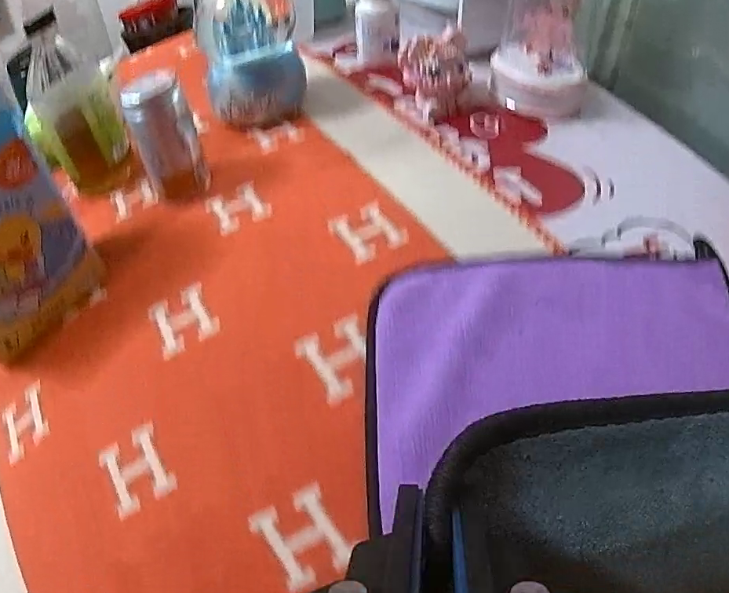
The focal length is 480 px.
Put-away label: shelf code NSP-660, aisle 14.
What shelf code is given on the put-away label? The shelf code is NSP-660.
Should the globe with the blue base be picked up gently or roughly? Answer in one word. Gently.
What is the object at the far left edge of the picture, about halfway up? It is a colourful carton with a yellow cartoon character on it.
How far from the pink toy seen at [434, 67] is the snow globe seen at [257, 59], in millimetres? Leave out the unit. 165
From the camera's point of view, is point [521, 212] or point [474, 7] farther away? point [474, 7]
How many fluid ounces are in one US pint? 16 fluid ounces.
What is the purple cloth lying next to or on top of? The purple cloth is lying on the orange covering with the white H pattern.
Is the distance from the camera to point [705, 442] smaller than the distance from the camera to the pink toy seen at [434, 67]? Write 1 for yes and 0 for no. 1
